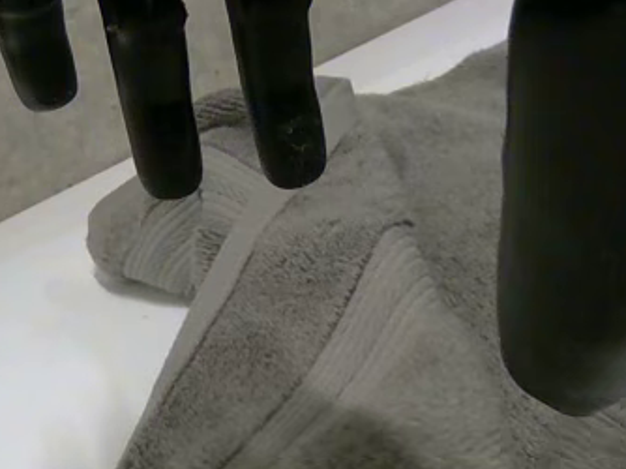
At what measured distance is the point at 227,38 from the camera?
0.745 meters

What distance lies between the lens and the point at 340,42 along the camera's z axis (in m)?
0.799

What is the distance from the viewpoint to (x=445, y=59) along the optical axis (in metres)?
0.681

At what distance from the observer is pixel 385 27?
0.815 meters

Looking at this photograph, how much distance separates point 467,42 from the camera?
70.1 cm

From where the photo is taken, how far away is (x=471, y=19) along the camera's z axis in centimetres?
75.7

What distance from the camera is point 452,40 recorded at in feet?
2.347
